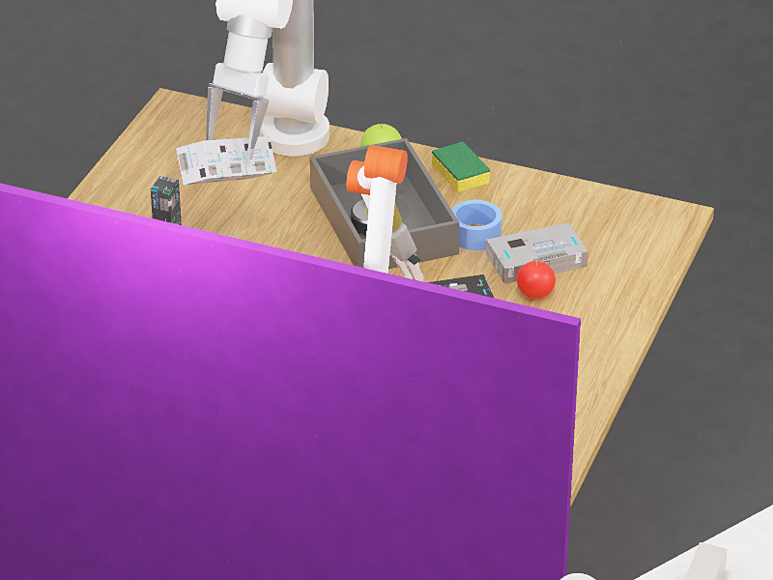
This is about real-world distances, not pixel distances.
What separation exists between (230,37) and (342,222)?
44.0 cm

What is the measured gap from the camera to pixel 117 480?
15.567ft

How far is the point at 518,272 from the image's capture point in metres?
4.85

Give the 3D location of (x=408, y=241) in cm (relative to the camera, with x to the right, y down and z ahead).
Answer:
(3.8, -8.6, 460.4)

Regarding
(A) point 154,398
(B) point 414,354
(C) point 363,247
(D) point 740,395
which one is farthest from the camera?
(D) point 740,395

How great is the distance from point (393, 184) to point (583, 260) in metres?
0.70

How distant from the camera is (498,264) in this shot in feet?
16.12

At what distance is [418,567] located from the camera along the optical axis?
4.59 metres

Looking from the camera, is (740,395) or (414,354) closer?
(414,354)

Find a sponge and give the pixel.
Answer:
(460, 166)

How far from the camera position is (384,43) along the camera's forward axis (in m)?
7.01

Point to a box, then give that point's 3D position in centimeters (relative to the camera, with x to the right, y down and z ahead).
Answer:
(536, 247), at (28.2, -7.9, 493.1)

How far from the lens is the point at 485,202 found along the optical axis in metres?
5.03

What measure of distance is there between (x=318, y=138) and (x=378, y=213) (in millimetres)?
904

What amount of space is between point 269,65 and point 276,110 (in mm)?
93

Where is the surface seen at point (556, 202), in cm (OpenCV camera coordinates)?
(33.0, -17.0, 511.1)

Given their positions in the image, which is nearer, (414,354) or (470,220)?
(414,354)

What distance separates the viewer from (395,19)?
710.6cm

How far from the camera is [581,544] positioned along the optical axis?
17.876ft
